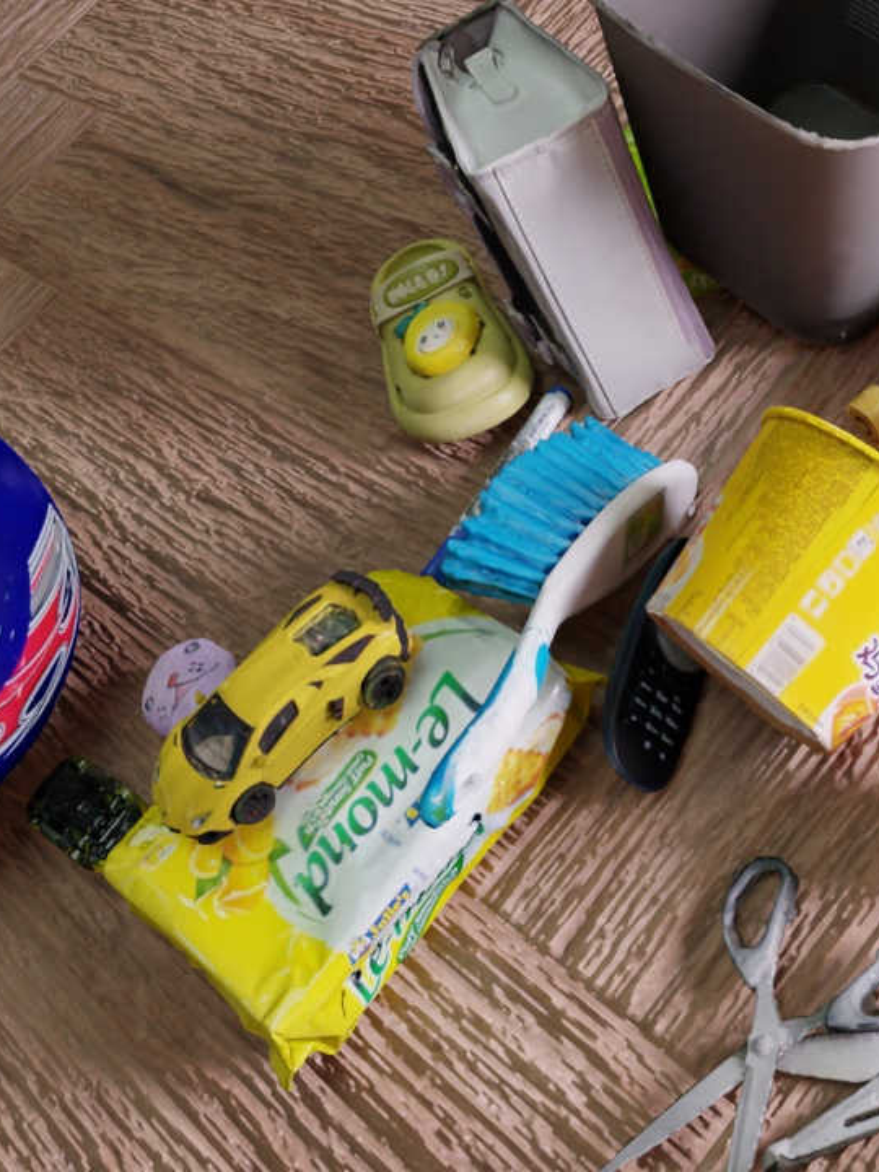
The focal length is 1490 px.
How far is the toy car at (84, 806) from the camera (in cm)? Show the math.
Edges: (44, 778), (121, 840)
True size across the line of sight ≈ 5.5 cm
Size in the image = √((121 - 44)² + (840 - 778)²) = 99 px
Distance = focal length × true size / size in the image = 1490 × 5.5 / 99 = 82.8 cm
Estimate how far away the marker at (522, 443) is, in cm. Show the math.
Edges: (565, 386), (435, 577)
True size across the line of sight ≈ 13.5 cm
Size in the image = √((565 - 435)² + (577 - 386)²) = 231 px
Distance = focal length × true size / size in the image = 1490 × 13.5 / 231 = 87.1 cm
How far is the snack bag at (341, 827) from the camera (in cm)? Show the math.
Edges: (600, 675), (282, 1086)
True size across the line of sight ≈ 26.1 cm
Size in the image = √((600 - 282)² + (1086 - 675)²) = 520 px
Distance = focal length × true size / size in the image = 1490 × 26.1 / 520 = 74.8 cm
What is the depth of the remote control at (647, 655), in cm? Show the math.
Edges: (686, 540), (612, 766)
True size across the line of sight ≈ 11.8 cm
Size in the image = √((686 - 612)² + (766 - 540)²) = 238 px
Distance = focal length × true size / size in the image = 1490 × 11.8 / 238 = 73.9 cm
